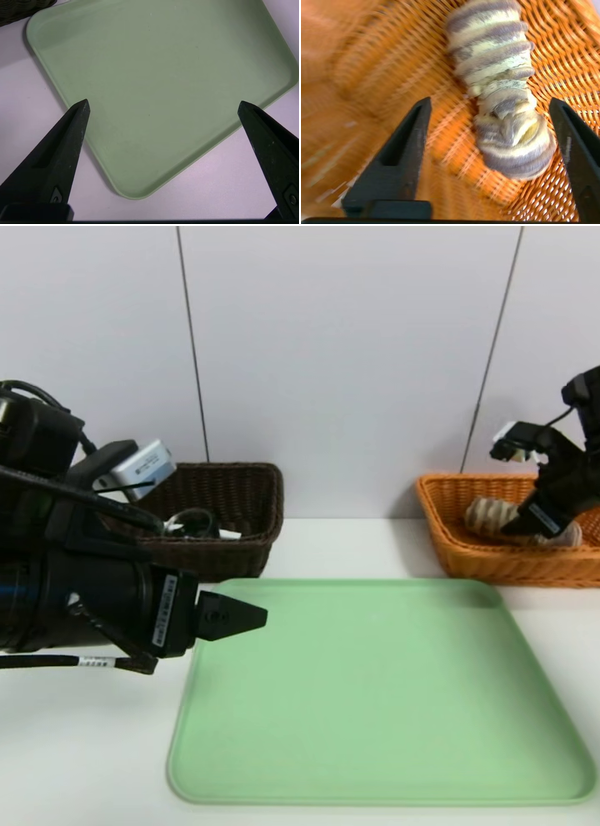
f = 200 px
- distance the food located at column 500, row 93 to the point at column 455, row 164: 3.3 inches
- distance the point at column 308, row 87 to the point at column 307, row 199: 2.9 inches
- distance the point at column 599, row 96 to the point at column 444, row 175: 6.3 inches
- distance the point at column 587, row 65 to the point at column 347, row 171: 7.5 inches
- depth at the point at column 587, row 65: 6.2 inches
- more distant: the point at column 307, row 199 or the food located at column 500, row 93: The food located at column 500, row 93
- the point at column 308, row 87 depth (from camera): 5.4 inches
